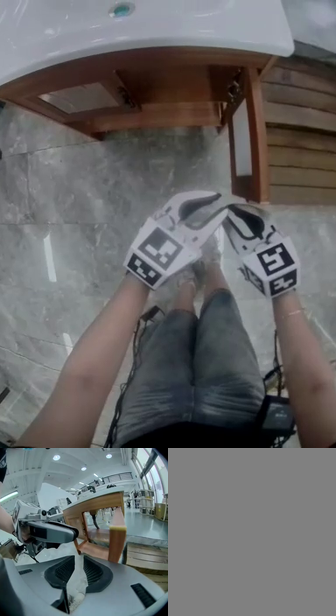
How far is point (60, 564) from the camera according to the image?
0.062 meters

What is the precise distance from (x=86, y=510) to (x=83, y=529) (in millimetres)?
176

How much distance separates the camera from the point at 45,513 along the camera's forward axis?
0.373 feet

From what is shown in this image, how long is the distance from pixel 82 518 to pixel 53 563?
387 millimetres

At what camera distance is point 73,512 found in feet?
1.446

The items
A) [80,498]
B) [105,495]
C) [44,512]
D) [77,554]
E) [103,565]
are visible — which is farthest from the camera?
[77,554]

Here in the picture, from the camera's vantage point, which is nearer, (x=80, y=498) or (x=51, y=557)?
(x=80, y=498)

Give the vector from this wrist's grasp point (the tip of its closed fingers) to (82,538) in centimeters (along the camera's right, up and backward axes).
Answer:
(0.2, -2.3, -43.8)

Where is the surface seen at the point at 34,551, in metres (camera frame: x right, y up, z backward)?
(-0.129, -0.052, -0.089)

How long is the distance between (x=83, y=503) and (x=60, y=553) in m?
1.060

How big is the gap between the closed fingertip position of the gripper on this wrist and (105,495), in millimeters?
307

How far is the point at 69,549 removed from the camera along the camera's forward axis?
3.412 feet

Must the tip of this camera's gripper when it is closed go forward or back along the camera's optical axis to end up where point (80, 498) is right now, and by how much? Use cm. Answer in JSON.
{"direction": "forward", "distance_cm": 21.2}

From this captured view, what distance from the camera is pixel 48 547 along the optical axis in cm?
13.3

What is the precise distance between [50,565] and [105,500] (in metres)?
0.335

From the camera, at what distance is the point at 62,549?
1090 millimetres

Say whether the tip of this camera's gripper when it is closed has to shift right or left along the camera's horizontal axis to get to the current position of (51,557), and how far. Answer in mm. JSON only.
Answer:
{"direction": "left", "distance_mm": 684}

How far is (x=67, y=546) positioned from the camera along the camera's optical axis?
1155 millimetres

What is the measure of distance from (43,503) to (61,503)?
1.463 m

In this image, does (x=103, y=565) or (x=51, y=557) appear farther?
(x=51, y=557)

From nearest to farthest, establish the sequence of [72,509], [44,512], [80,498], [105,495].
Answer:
1. [44,512]
2. [105,495]
3. [80,498]
4. [72,509]

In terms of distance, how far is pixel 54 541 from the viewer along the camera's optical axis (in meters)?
0.071

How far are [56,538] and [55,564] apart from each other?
0.135ft

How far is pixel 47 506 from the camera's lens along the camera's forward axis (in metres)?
2.576

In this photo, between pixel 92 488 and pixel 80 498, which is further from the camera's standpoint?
pixel 92 488

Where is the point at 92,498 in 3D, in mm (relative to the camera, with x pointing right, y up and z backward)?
(58, 208, -275)

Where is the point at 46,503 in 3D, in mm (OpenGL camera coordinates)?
(-2443, 1924, -2441)
